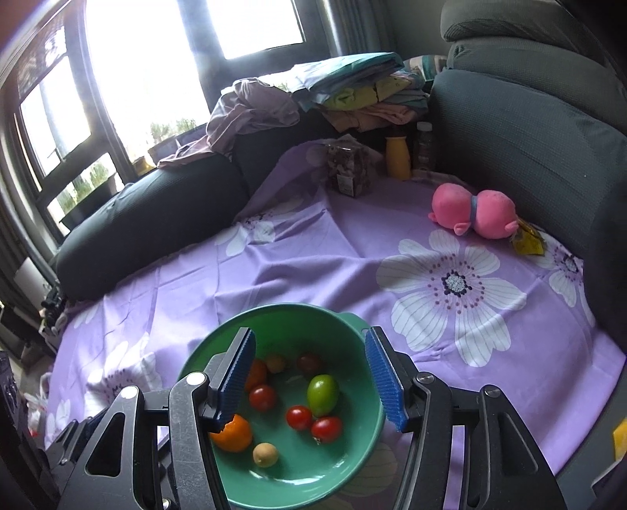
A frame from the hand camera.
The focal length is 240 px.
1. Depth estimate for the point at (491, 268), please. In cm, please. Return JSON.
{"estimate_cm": 31.4}
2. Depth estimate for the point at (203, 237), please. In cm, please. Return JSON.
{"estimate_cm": 58.0}
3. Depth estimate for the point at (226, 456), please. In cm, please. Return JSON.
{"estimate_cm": 18.4}
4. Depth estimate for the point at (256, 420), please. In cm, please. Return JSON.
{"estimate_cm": 22.5}
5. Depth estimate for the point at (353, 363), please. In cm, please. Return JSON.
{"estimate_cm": 22.0}
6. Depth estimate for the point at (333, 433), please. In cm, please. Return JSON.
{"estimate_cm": 18.5}
